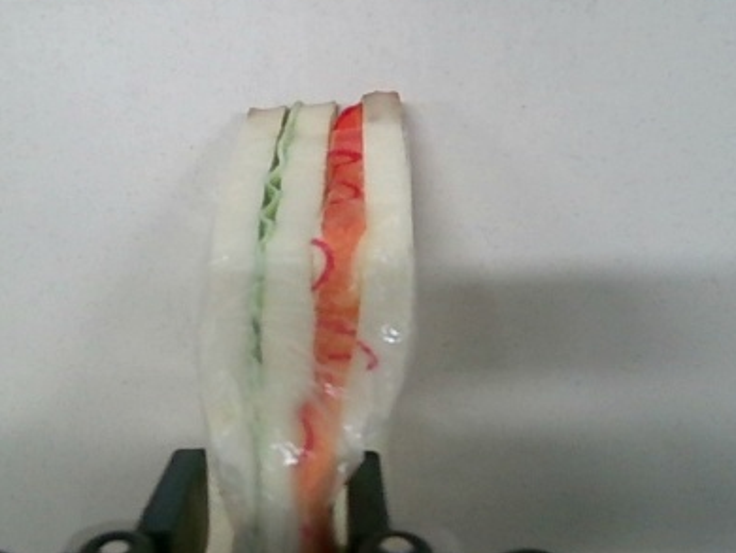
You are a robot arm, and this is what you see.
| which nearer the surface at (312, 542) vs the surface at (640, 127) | surface at (312, 542) |
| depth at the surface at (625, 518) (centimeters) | 23.7 |
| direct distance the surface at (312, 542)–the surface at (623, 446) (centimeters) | 13.0 |
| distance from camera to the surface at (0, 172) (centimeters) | 22.1 |
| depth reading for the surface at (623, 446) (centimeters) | 23.4 |
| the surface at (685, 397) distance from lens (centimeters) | 23.1 |
